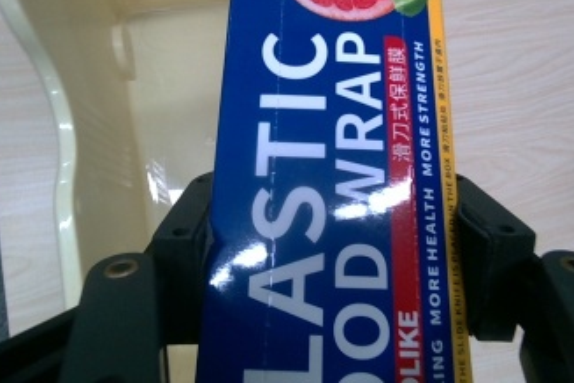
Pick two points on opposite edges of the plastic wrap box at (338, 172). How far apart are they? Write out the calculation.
Physical size ~ 5.4 cm
Opposite edges: (215, 172), (453, 172)
Size in the image = 453 - 215 = 238 px
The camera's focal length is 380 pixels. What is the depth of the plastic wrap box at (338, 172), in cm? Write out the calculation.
Depth = focal length * physical size / size in the image = 380 * 5.4 / 238 = 8.6 cm
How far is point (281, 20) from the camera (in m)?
0.094
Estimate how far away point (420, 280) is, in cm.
7.9
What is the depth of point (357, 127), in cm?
8.7
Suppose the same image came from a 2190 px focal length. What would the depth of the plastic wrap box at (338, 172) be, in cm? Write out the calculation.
Depth = focal length * physical size / size in the image = 2190 * 5.4 / 238 = 49.7 cm
